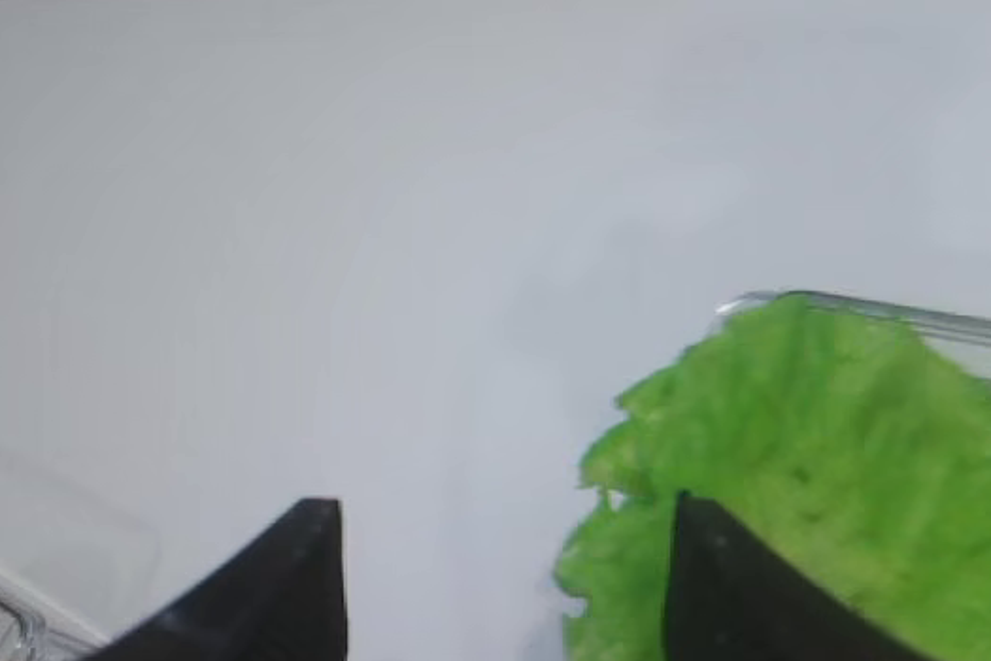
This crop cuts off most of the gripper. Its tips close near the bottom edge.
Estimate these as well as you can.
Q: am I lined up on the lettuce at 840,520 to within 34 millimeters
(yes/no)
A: No
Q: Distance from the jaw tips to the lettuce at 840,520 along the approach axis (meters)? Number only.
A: 0.058
